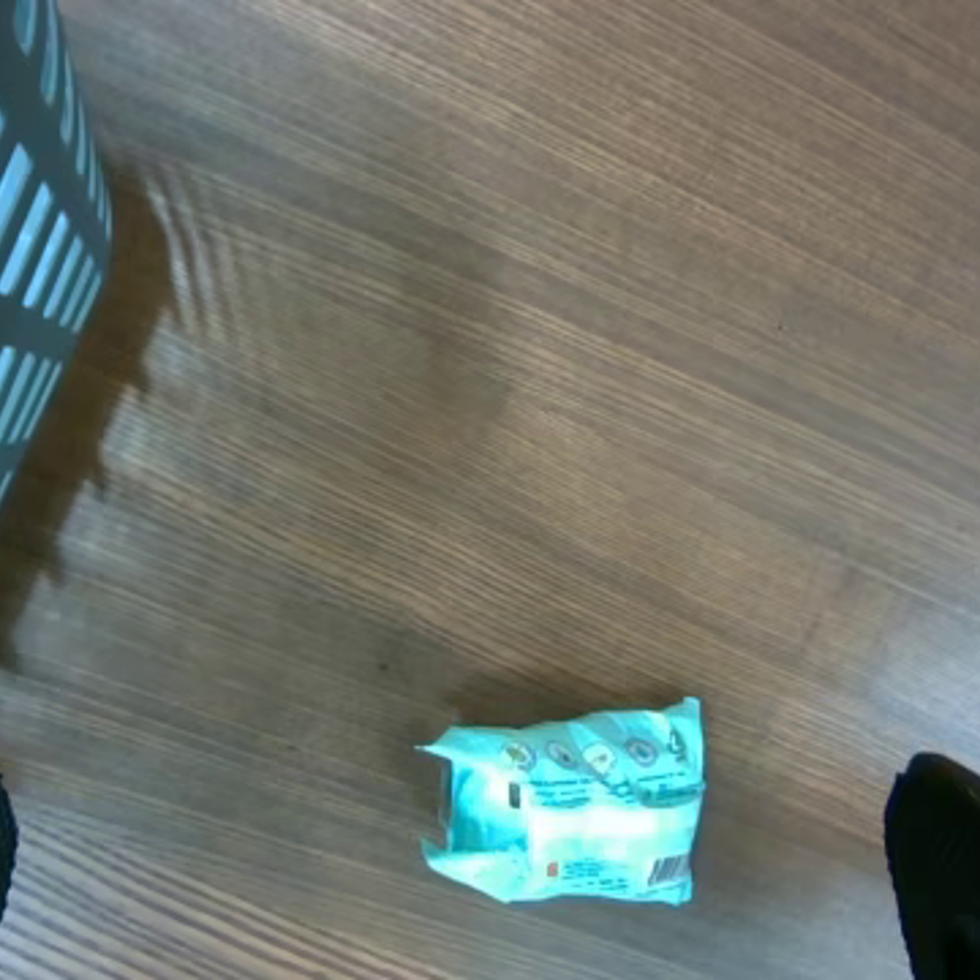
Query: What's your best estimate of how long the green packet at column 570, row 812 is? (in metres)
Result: 0.097
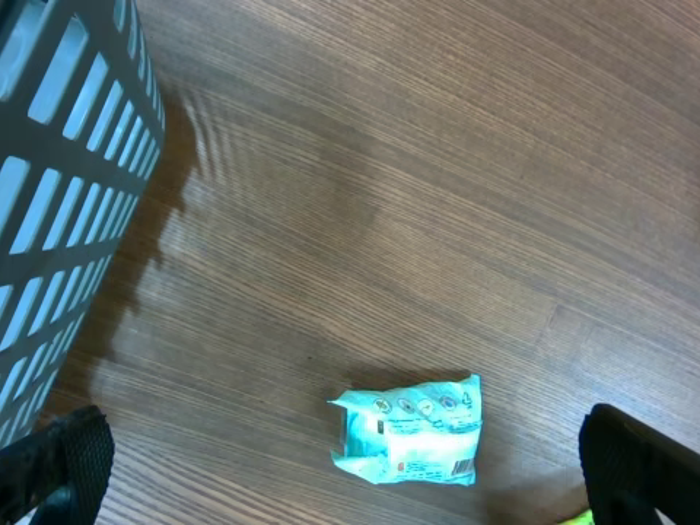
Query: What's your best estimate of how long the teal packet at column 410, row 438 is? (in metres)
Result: 0.097
